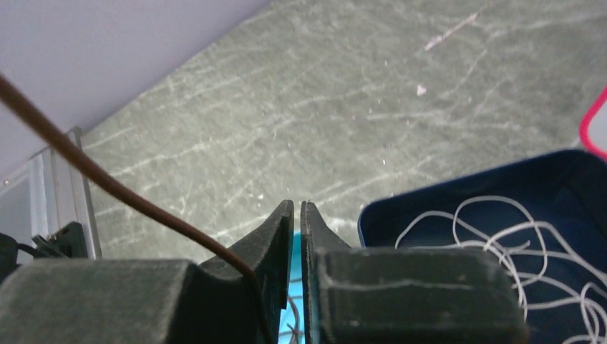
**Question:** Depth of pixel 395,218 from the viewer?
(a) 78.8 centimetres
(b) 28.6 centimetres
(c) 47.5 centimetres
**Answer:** b

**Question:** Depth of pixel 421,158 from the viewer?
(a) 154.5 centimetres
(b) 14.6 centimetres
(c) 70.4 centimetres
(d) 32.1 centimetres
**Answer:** d

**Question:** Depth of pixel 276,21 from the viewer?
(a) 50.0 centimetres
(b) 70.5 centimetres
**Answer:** a

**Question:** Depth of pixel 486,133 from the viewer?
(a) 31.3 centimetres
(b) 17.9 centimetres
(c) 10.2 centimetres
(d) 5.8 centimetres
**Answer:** a

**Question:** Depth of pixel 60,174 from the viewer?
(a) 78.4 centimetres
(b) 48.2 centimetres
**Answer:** b

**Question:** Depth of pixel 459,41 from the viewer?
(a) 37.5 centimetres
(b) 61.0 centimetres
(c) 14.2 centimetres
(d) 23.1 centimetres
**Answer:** a

